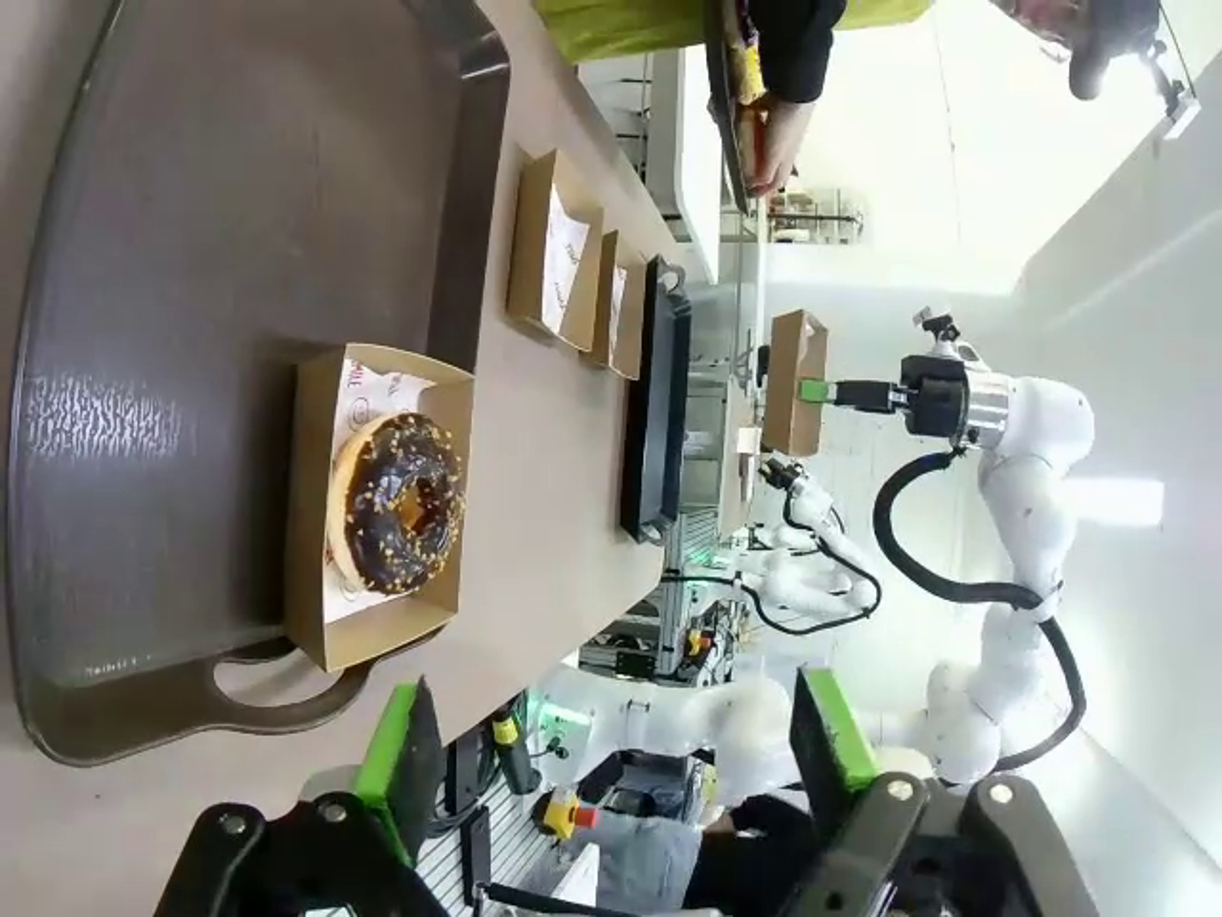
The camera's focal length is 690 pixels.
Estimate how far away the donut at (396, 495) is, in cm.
34.1
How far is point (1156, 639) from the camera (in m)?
2.015
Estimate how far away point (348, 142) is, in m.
0.305
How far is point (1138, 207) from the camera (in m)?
2.285
